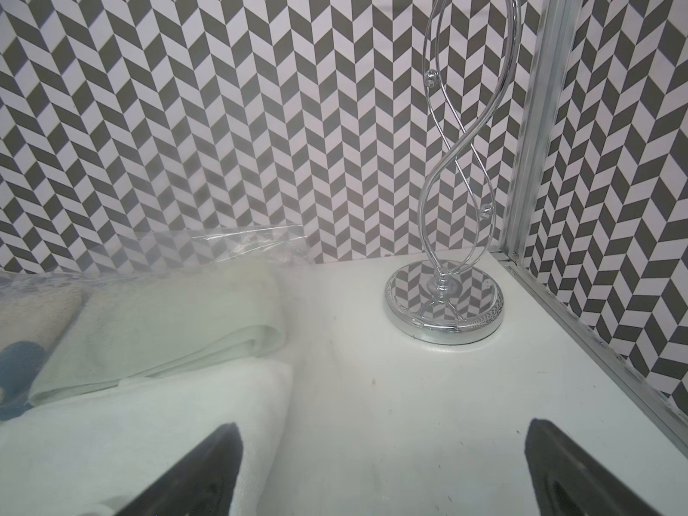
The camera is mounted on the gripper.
the surface at (223,53) camera depth: 36 cm.
the surface at (367,142) depth estimate: 42 cm.
camera-nearest of the surface at (617,456) and the surface at (674,293): The surface at (617,456).
the surface at (674,241) vs the surface at (223,251) farther: The surface at (223,251).
Distance (the surface at (674,293), the surface at (674,241)): 5 cm.
